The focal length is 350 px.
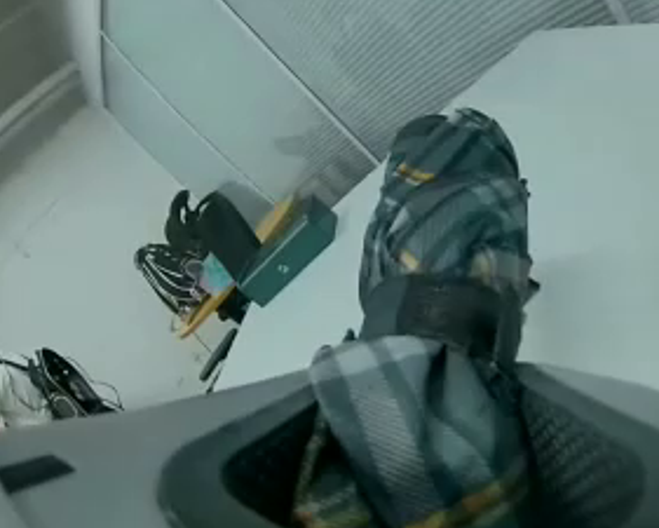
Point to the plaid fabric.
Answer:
(444,219)

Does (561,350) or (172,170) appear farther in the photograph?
(172,170)

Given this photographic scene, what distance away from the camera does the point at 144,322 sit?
280.7 centimetres

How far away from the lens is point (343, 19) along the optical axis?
95.5cm

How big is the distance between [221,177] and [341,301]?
2.071 meters

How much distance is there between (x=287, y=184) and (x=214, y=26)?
0.892 m

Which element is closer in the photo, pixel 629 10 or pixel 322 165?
pixel 629 10

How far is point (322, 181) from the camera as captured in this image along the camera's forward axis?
1.774 meters

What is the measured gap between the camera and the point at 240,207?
259.1 cm

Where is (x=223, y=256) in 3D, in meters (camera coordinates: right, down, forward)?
(-0.375, -0.019, 1.322)

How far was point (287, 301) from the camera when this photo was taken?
0.721 m

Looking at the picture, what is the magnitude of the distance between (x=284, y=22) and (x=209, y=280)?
3.583 ft

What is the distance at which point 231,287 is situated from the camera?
1.542m

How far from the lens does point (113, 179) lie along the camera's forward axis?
2756 mm

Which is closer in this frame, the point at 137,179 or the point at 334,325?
the point at 334,325

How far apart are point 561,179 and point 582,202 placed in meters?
0.051

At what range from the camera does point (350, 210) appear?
783mm

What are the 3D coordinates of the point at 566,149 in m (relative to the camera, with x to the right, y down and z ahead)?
(0.246, -0.115, 0.303)
